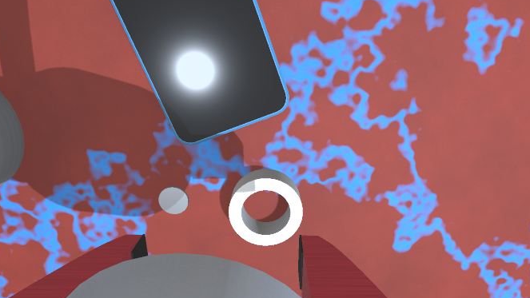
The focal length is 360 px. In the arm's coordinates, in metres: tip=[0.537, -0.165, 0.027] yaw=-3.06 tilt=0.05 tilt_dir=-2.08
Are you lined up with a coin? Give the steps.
Coin: pixel (173, 200)
Where the gripper would land: (236, 191)
Error right in the image ≈ -0.045 m
Error up in the image ≈ -0.013 m
Image right, in the arm's axes = (cos(yaw), sin(yaw)) = (cos(-3.06), sin(-3.06)) = (-0.997, -0.082)
Image up, in the arm's axes = (-sin(yaw), cos(yaw)) = (0.082, -0.997)
Move = error right * image right + error up * image up = -0.045 * (-0.997, -0.082) + (-0.013) * (0.082, -0.997) = (0.044, 0.017) m
Goal = tip + move = (0.537, -0.165) + (0.044, 0.017) = (0.581, -0.148) m
Length of the move = sqrt(0.044^2 + 0.017^2) = 0.047 m
Lined up (within 0.02 m)? 0.047 >= 0.02, so no
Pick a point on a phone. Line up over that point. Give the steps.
Phone: pixel (204, 57)
Where the gripper would land: (236, 191)
Error right in the image ≈ -0.018 m
Error up in the image ≈ 0.079 m
Image right, in the arm's axes = (cos(yaw), sin(yaw)) = (cos(-3.06), sin(-3.06)) = (-0.997, -0.082)
Image up, in the arm's axes = (-sin(yaw), cos(yaw)) = (0.082, -0.997)
Move = error right * image right + error up * image up = -0.018 * (-0.997, -0.082) + 0.079 * (0.082, -0.997) = (0.024, -0.077) m
Goal = tip + move = (0.537, -0.165) + (0.024, -0.077) = (0.561, -0.242) m
Length of the move = sqrt(0.024^2 + (-0.077)^2) = 0.081 m
Lined up to begin with (within 0.02 m)? 0.081 >= 0.02, so no
